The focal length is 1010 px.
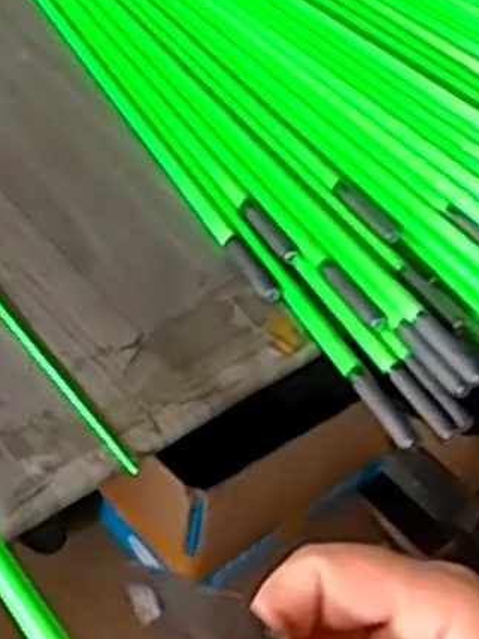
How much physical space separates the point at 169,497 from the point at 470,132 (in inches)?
21.27

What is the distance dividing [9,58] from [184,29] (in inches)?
4.19

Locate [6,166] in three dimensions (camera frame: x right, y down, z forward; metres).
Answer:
(-0.121, -0.079, 0.517)

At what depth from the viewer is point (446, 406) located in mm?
425

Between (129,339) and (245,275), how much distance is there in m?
0.066

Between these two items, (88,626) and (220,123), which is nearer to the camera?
(220,123)

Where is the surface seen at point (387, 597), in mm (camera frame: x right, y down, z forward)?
(38, 72, 282)

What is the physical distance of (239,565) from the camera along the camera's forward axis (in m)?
1.075

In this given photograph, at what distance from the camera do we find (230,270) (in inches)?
18.75

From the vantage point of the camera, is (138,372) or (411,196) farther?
(411,196)

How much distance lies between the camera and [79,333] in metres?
0.442

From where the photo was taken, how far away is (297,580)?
282 mm

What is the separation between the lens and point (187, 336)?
43.9cm

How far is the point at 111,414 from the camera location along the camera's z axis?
0.412 metres

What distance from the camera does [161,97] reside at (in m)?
0.557

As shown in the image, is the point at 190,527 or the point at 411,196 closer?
the point at 411,196

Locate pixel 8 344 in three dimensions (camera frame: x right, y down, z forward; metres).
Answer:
(-0.098, 0.010, 0.430)

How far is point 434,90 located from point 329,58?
65 mm

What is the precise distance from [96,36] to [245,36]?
0.095 m

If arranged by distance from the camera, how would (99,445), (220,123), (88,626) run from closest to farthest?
(99,445), (220,123), (88,626)

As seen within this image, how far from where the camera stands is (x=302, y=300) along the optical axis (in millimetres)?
461

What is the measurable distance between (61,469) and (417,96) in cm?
26.8

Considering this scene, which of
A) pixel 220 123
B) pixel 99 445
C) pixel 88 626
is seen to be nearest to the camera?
pixel 99 445
